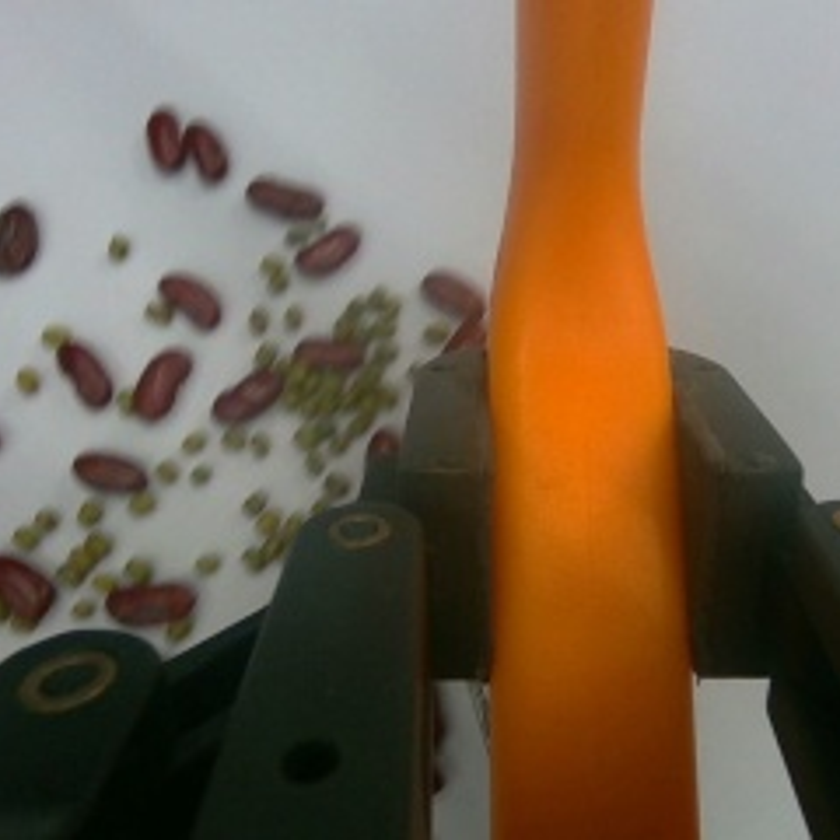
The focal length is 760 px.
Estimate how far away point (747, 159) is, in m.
0.204
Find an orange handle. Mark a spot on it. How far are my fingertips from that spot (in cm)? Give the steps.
Where the fingertips would meet: pixel (569, 478), depth ≈ 11.2 cm
Orange handle: pixel (589, 673), depth ≈ 7.5 cm
Forward = object depth - fingertip depth = 7.5 - 11.2 = -3.7 cm
Right of the fingertips ≈ -0.1 cm
Down from the fingertips ≈ 1.7 cm
Straight-line distance = √(forward² + right² + down²) = √((-3.7)² + (-0.1)² + 1.7²) = 4.1 cm
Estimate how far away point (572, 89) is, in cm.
6.9
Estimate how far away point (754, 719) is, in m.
0.167
